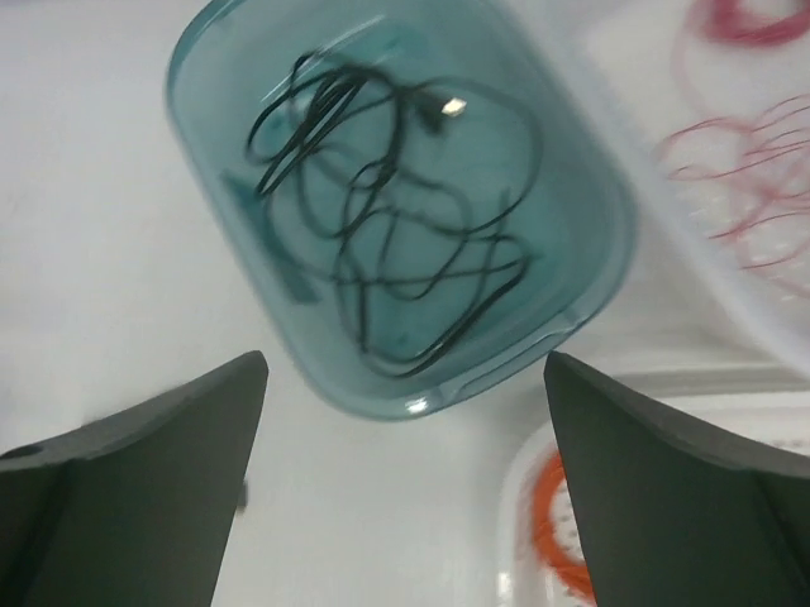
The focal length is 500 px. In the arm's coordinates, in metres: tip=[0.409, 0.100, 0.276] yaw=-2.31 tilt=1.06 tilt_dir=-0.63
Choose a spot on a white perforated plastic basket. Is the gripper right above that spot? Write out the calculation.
White perforated plastic basket: at (775, 417)
Spot straight below the gripper: (458, 381)
Gap right in the picture ≈ 0.218 m
Gap up in the picture ≈ -0.026 m
Picture right, in the arm's axes = (cos(yaw), sin(yaw)) = (cos(-2.31), sin(-2.31)) = (-0.674, -0.739)
Picture up, in the arm's axes = (-sin(yaw), cos(yaw)) = (0.739, -0.674)
Move = gap right × picture right + gap up × picture up = 0.218 × (-0.674, -0.739) + (-0.026) × (0.739, -0.674) = (-0.166, -0.144) m
Goal = tip + move = (0.409, 0.100) + (-0.166, -0.144) = (0.243, -0.044) m
Length of the move = √((-0.166)² + (-0.144)²) = 0.220 m
Lined up (within 0.02 m)? 0.220 ≥ 0.02, so no
